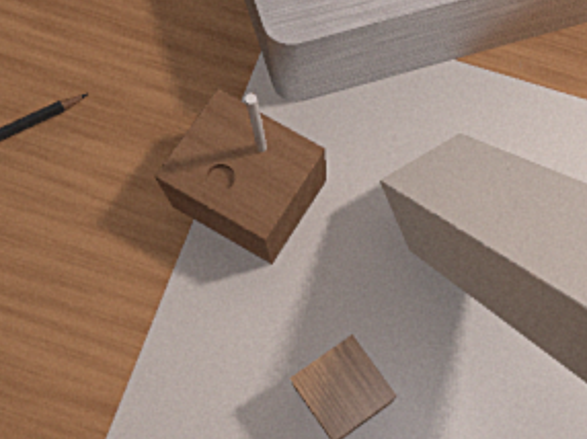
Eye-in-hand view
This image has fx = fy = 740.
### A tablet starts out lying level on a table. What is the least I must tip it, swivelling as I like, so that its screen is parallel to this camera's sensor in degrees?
20 deg

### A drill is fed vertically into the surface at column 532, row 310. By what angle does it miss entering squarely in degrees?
90 deg

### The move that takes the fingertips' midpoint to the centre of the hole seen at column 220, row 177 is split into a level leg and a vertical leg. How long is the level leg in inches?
6.0 inches

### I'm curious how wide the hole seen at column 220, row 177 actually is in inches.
0.5 inches

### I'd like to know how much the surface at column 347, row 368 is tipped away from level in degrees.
0 deg

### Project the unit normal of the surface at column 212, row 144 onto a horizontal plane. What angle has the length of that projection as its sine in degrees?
0 deg

